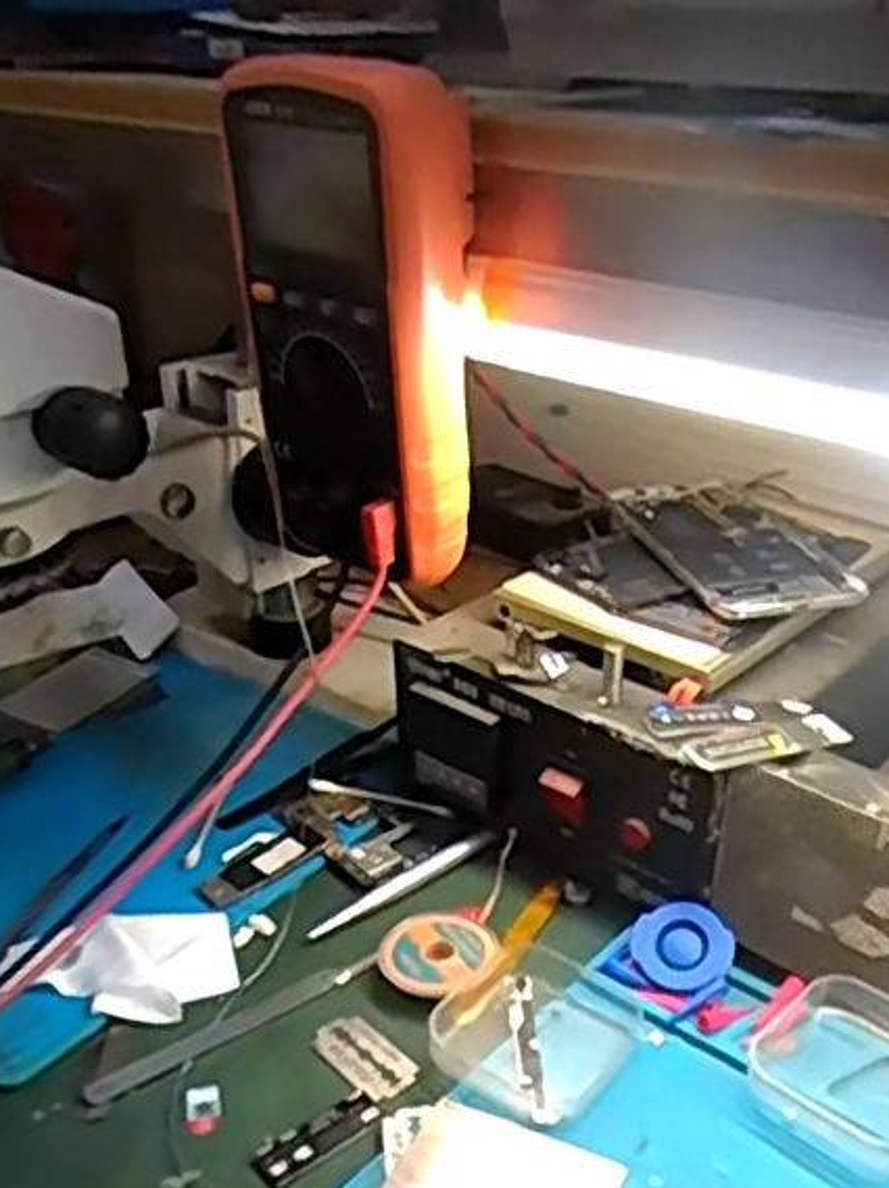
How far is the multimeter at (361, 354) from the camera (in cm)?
45.5
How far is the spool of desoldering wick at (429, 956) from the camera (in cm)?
48.2
